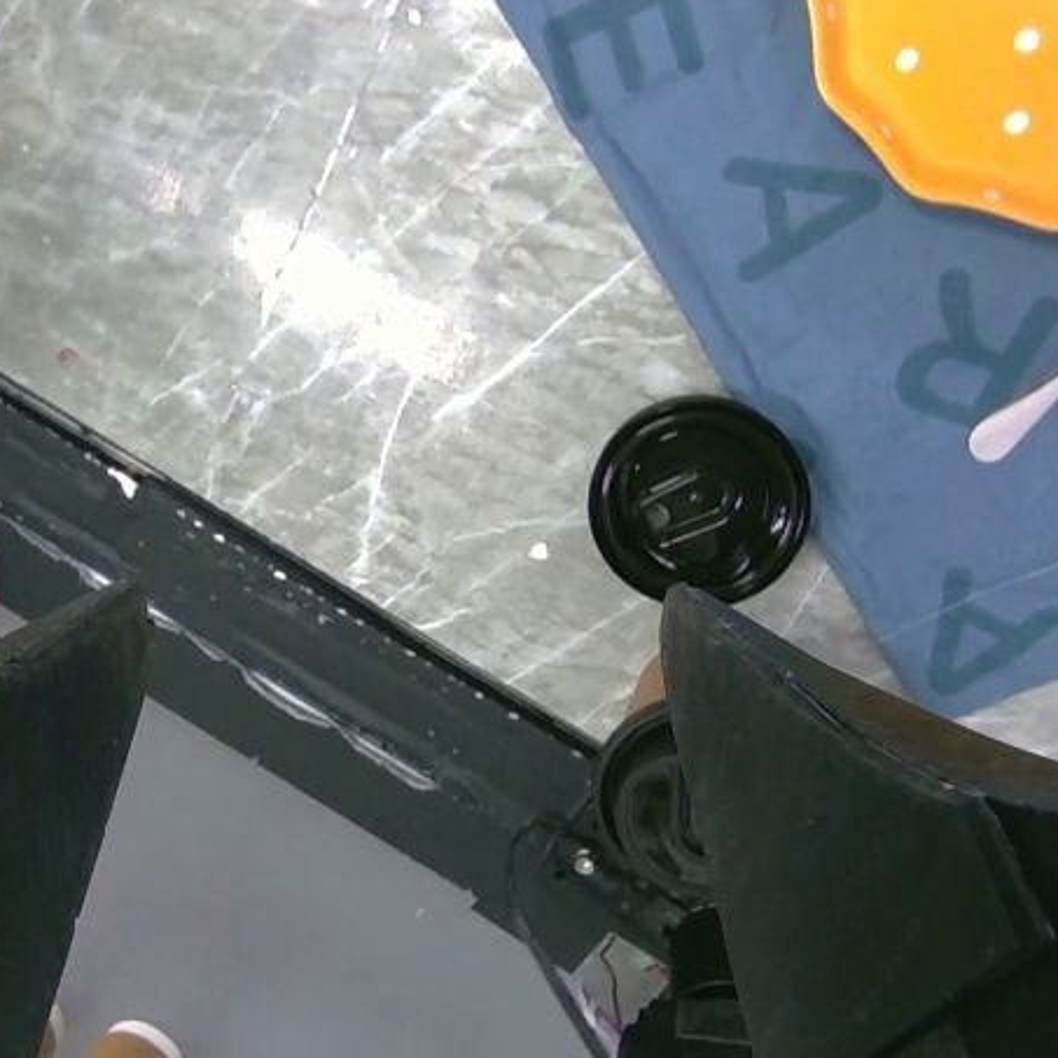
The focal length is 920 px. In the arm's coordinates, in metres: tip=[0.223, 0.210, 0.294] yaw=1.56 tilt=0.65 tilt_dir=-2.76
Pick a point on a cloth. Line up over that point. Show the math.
Cloth: at (720, 171)
Where the gripper would land: (608, 363)
Error right in the image ≈ 0.042 m
Error up in the image ≈ 0.080 m
Image right, in the arm's axes = (cos(yaw), sin(yaw)) = (cos(1.56), sin(1.56)) = (0.011, 1.000)
Image up, in the arm's axes = (-sin(yaw), cos(yaw)) = (-1.000, 0.011)
Move = error right × image right + error up × image up = 0.042 × (0.011, 1.000) + 0.080 × (-1.000, 0.011) = (-0.080, 0.043) m
New position = tip + move = (0.223, 0.210) + (-0.080, 0.043) = (0.143, 0.253) m
Distance to move = √((-0.080)² + 0.043²) = 0.091 m
Lined up before moving (within 0.02 m)? 0.091 ≥ 0.02, so no
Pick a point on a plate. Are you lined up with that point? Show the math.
Plate: at (1000, 66)
Where the gripper would land: (608, 363)
Error right in the image ≈ 0.138 m
Error up in the image ≈ 0.114 m
Image right, in the arm's axes = (cos(yaw), sin(yaw)) = (cos(1.56), sin(1.56)) = (0.011, 1.000)
Image up, in the arm's axes = (-sin(yaw), cos(yaw)) = (-1.000, 0.011)
Move = error right × image right + error up × image up = 0.138 × (0.011, 1.000) + 0.114 × (-1.000, 0.011) = (-0.112, 0.139) m
New position = tip + move = (0.223, 0.210) + (-0.112, 0.139) = (0.111, 0.349) m
Distance to move = √((-0.112)² + 0.139²) = 0.179 m
Lined up (within 0.02 m)? 0.179 ≥ 0.02, so no
